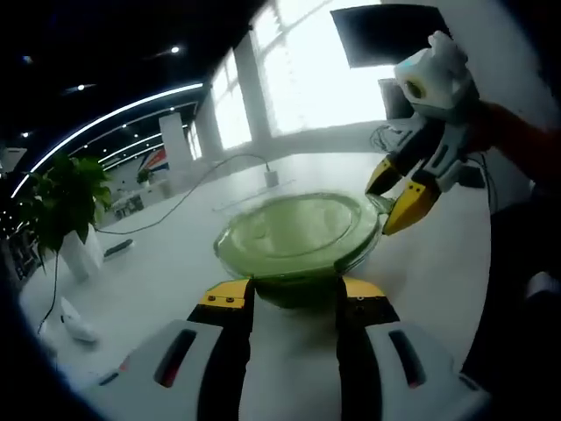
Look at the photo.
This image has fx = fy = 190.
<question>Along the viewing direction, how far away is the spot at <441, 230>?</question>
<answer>~20.3 centimeters</answer>
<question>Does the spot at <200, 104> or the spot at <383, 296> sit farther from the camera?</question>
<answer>the spot at <200, 104></answer>
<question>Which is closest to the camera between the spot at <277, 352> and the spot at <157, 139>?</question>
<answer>the spot at <277, 352></answer>
